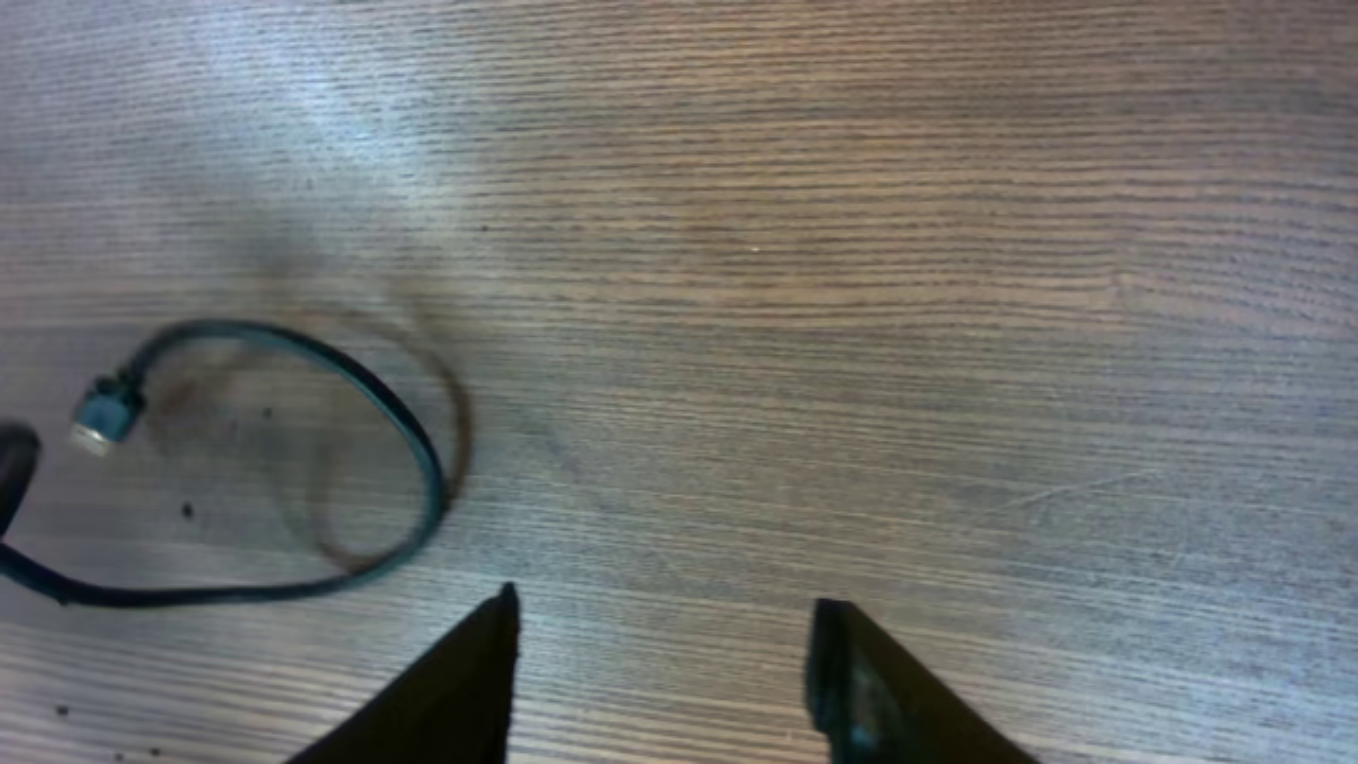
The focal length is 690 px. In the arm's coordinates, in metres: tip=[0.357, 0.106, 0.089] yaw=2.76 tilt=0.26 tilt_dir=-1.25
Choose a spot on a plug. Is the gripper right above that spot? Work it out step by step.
Plug: at (111, 406)
Going straight down, the gripper lands at: (734, 425)
Error right in the image ≈ -0.213 m
Error up in the image ≈ -0.007 m, after correcting for the viewing angle (in raw pixels, the point is above the landing spot)
Image right, in the arm's axes = (cos(yaw), sin(yaw)) = (cos(2.76), sin(2.76)) = (-0.928, 0.372)
Image up, in the arm's axes = (-sin(yaw), cos(yaw)) = (-0.372, -0.928)
Move = error right × image right + error up × image up = -0.213 × (-0.928, 0.372) + (-0.007) × (-0.372, -0.928) = (0.200, -0.073) m
Target = tip + move = (0.357, 0.106) + (0.200, -0.073) = (0.557, 0.033) m
Distance to move = √(0.200² + (-0.073)²) = 0.213 m
Lined up (within 0.02 m)? 0.213 ≥ 0.02, so no
